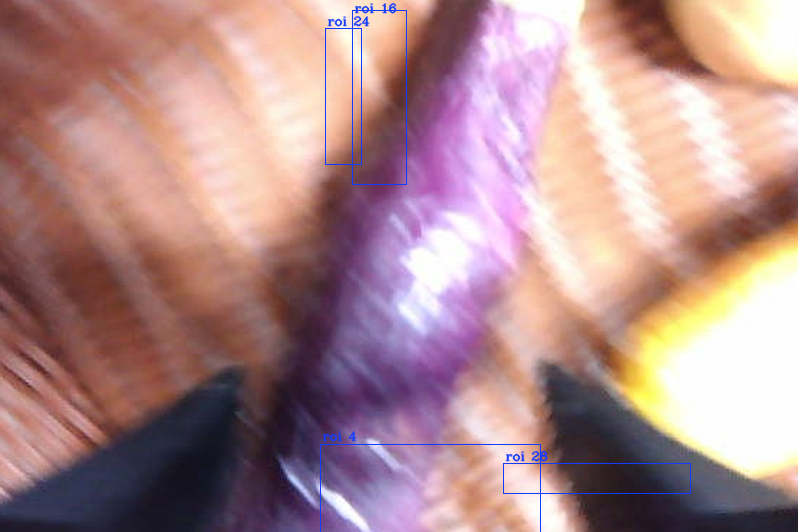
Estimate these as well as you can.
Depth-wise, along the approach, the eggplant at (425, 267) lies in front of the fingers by 0.8 inches.
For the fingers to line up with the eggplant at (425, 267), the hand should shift 0.3 inches to the right.
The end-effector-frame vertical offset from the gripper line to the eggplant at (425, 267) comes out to 0.7 inches up.
